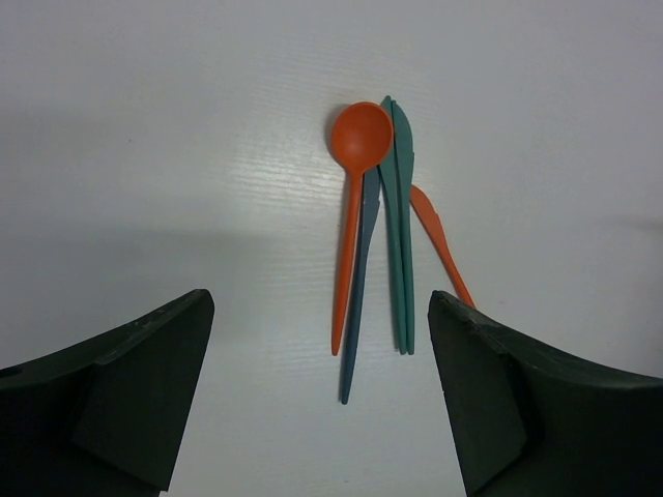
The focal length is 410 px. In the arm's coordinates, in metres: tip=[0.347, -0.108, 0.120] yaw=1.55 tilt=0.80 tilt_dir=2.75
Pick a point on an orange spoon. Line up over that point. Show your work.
Orange spoon: at (363, 134)
Going straight down, the gripper lands at: (260, 252)
Offset right in the image ≈ 0.067 m
Offset up in the image ≈ 0.075 m
Image right, in the arm's axes = (cos(yaw), sin(yaw)) = (cos(1.55), sin(1.55)) = (0.021, 1.000)
Image up, in the arm's axes = (-sin(yaw), cos(yaw)) = (-1.000, 0.021)
Move = offset right * image right + offset up * image up = 0.067 * (0.021, 1.000) + 0.075 * (-1.000, 0.021) = (-0.074, 0.069) m
Target = tip + move = (0.347, -0.108) + (-0.074, 0.069) = (0.273, -0.039) m
Length of the move = sqrt((-0.074)^2 + 0.069^2) = 0.101 m
Already lined up (within 0.02 m)? 0.101 >= 0.02, so no
